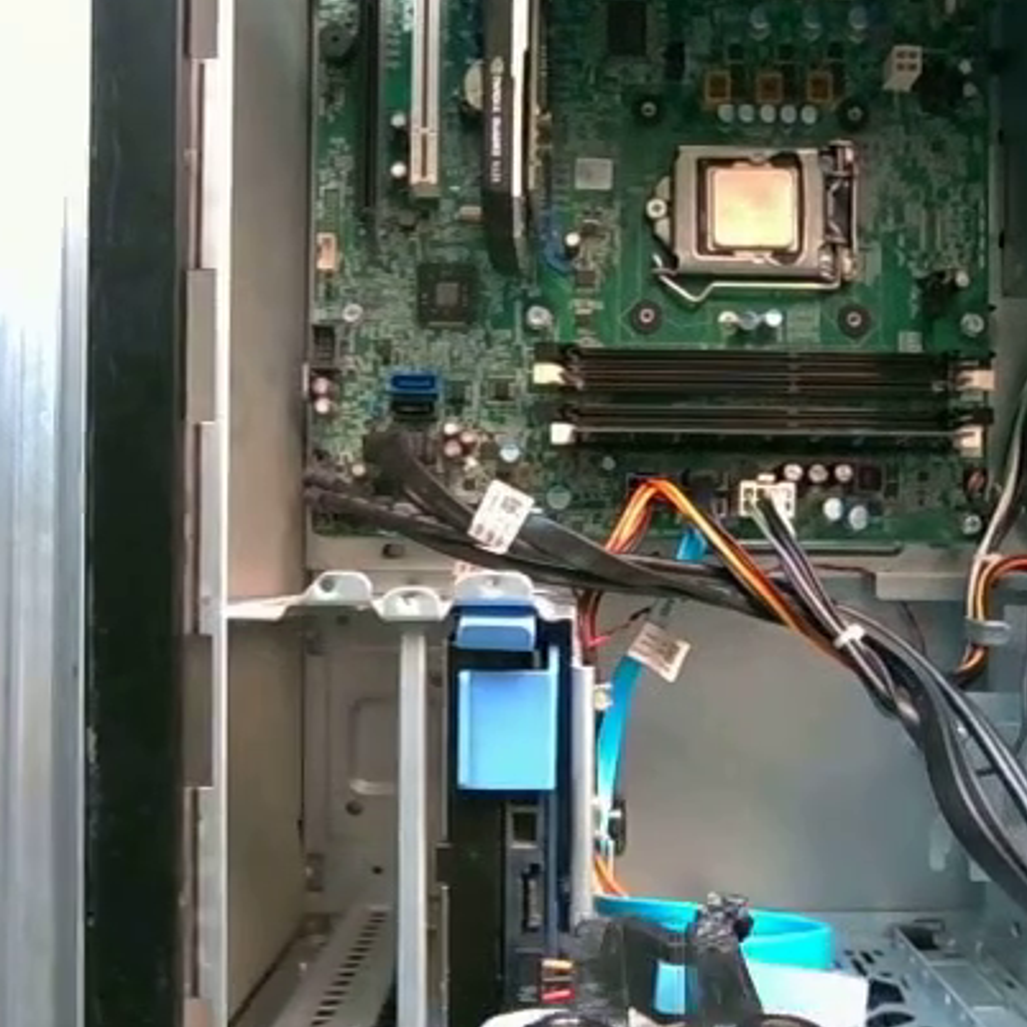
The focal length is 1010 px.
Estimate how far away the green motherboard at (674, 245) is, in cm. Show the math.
True size ≈ 24.2 cm
Endpoints: (315, 245), (989, 245)
Size in the image = 989 − 315 = 674 px
Distance = focal length × true size / size in the image = 1010 × 24.2 / 674 = 36.3 cm
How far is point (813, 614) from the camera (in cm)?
31.2
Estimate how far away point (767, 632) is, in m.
0.383
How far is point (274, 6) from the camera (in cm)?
32.3
